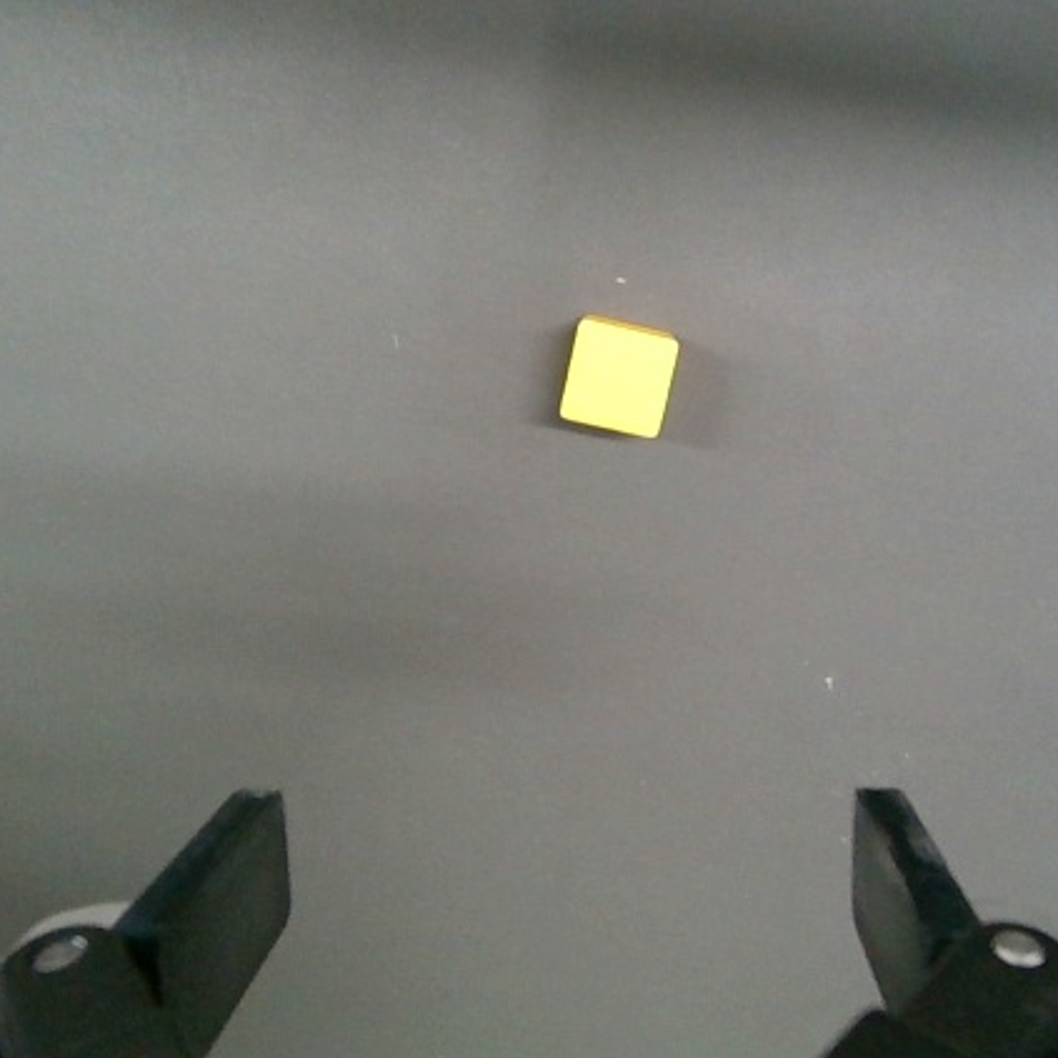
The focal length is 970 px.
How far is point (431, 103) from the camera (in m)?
0.50
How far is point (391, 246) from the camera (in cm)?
51.2
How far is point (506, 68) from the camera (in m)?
0.49
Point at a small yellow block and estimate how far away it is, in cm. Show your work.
Pixel: (621, 363)
Edges: (608, 428), (631, 325)
Size in pixels = sqrt((631 - 608)^2 + (428 - 325)^2) = 106 px
Actual size: about 5.1 cm
Distance from the camera = focal length * actual size / size in pixels = 970 * 5.1 / 106 = 46.7 cm
